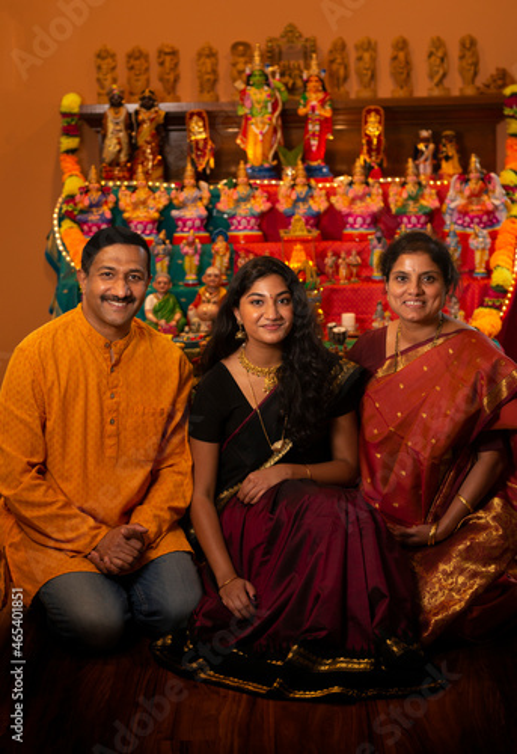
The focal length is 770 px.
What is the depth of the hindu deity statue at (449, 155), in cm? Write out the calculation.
Endpoints: (449, 130), (449, 179)
Physical size ≈ 35.7 cm
Size in pixels = 179 − 130 = 49 px
Depth = focal length × physical size / size in pixels = 770 × 35.7 / 49 = 561.0 cm
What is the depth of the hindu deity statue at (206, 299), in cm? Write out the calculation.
Endpoints: (218, 269), (193, 331)
Physical size ≈ 38.3 cm
Size in pixels = √((218 − 193)² + (331 − 269)²) = 67 px
Depth = focal length × physical size / size in pixels = 770 × 38.3 / 67 = 440.2 cm
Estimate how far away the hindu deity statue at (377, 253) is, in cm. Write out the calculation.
Endpoints: (378, 228), (378, 280)
Physical size ≈ 32.6 cm
Size in pixels = 280 − 228 = 52 px
Depth = focal length × physical size / size in pixels = 770 × 32.6 / 52 = 482.7 cm
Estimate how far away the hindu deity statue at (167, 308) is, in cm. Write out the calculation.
Endpoints: (156, 275), (177, 335)
Physical size ≈ 37.1 cm
Size in pixels = √((177 − 156)² + (335 − 275)²) = 64 px
Depth = focal length × physical size / size in pixels = 770 × 37.1 / 64 = 446.4 cm
